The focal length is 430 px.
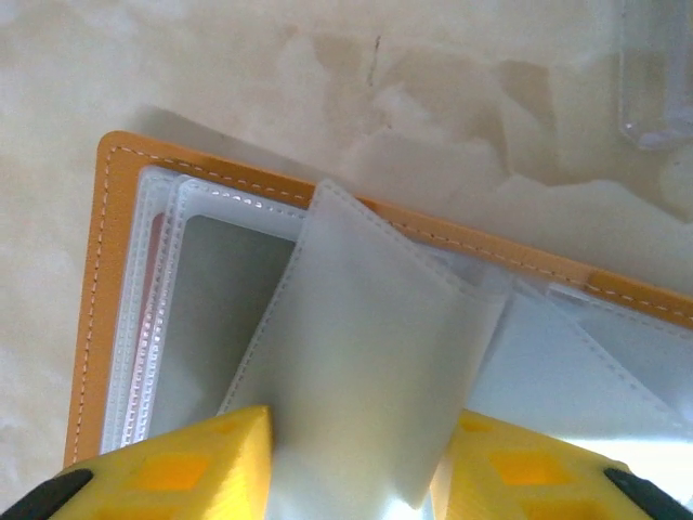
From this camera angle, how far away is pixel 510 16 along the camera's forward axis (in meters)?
0.078

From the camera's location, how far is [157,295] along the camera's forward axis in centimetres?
9.2

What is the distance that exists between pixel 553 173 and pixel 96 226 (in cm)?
9.6

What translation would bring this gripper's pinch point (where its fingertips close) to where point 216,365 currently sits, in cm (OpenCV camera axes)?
(-3.0, -1.3, 0.2)

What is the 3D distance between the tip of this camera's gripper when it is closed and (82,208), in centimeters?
8.1

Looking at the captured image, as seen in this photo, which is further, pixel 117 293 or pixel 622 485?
pixel 117 293

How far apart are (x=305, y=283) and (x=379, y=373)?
0.86 inches

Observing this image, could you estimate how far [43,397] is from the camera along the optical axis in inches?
4.57

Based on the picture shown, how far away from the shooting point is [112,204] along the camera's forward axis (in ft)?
0.298

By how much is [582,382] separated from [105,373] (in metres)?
0.107

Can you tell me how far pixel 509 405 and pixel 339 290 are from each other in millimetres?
44

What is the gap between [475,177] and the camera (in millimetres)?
85

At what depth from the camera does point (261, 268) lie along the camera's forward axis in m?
0.088

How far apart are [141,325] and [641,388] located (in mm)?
106

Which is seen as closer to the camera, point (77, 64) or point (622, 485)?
point (622, 485)

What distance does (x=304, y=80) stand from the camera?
0.086 meters

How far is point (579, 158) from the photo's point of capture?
8.1 centimetres

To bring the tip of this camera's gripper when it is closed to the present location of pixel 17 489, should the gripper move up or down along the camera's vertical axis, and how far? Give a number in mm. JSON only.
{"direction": "down", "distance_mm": 31}

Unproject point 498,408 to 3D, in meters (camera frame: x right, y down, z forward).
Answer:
(0.032, 0.030, 0.089)

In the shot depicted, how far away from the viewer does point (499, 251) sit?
8.4 centimetres

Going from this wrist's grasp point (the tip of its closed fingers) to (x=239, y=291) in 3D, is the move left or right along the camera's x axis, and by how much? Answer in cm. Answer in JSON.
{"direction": "left", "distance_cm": 2.3}

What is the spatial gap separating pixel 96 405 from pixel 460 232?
9.6 centimetres

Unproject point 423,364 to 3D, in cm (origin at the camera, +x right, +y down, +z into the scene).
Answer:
(1.4, 1.7, 7.5)

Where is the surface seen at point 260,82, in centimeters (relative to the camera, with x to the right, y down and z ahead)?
(-1.8, -3.8, 8.8)
